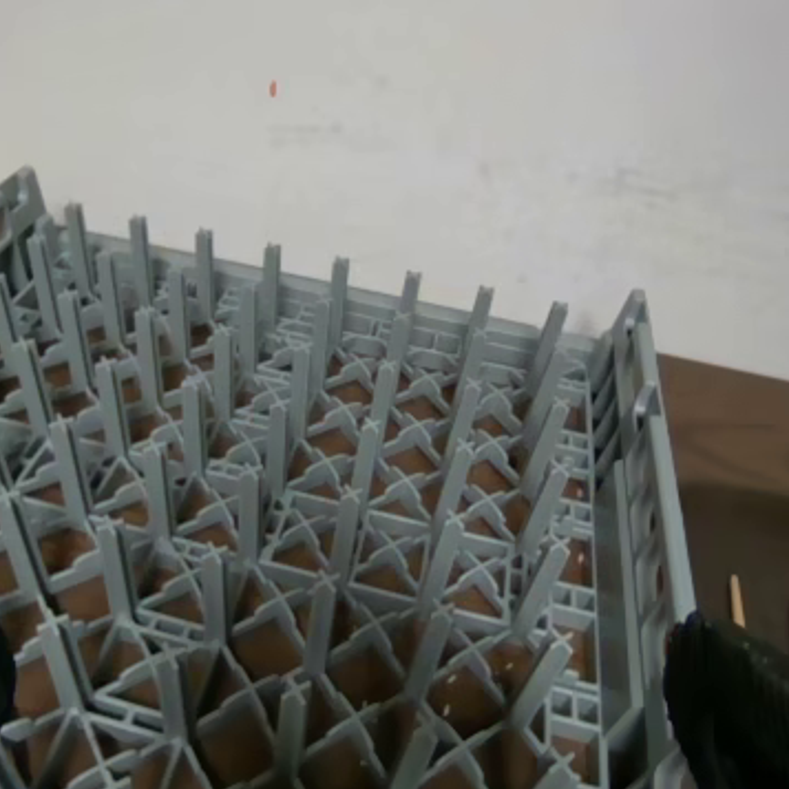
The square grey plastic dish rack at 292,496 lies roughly 0.359 metres from the fingertips.
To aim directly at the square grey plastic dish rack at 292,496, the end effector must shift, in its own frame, down.
